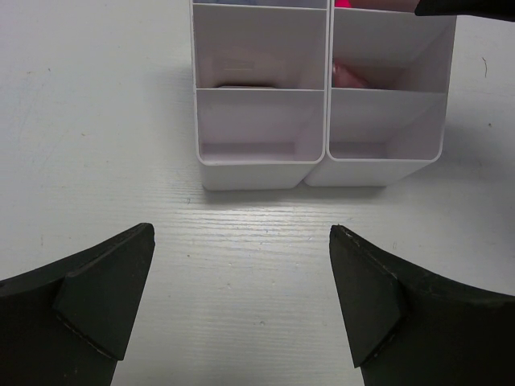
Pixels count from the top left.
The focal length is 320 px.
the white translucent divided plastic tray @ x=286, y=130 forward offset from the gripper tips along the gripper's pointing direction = 14 centimetres
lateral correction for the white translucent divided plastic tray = Right
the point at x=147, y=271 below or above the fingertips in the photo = Below
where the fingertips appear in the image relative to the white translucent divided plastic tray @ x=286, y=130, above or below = Below
